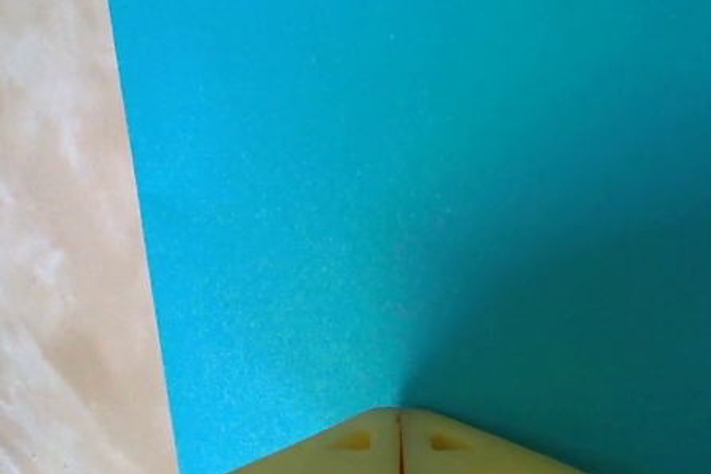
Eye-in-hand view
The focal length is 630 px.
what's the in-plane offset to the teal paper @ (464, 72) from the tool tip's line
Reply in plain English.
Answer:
Needs 0.007 meters right and 0.056 meters up to point at the teal paper @ (464, 72).
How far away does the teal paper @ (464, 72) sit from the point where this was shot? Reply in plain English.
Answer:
Close to 0.068 meters.
